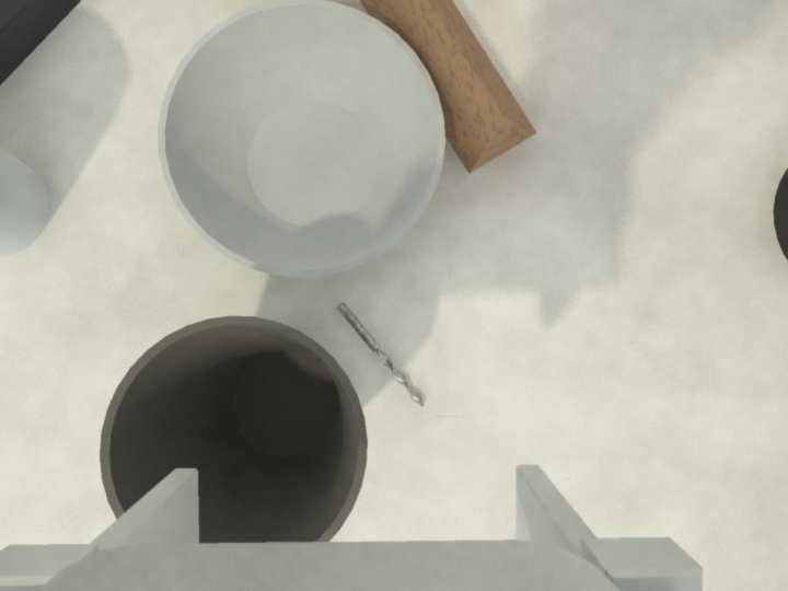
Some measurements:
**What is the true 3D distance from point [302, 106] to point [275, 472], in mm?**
181

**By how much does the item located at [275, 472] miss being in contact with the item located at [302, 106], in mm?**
25

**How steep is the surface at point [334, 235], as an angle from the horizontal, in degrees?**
42

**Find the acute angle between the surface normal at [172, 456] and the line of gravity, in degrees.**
82

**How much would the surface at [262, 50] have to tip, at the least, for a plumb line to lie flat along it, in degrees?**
31

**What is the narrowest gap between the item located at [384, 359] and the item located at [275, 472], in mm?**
20

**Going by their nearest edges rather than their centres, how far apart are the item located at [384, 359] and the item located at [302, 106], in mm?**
27

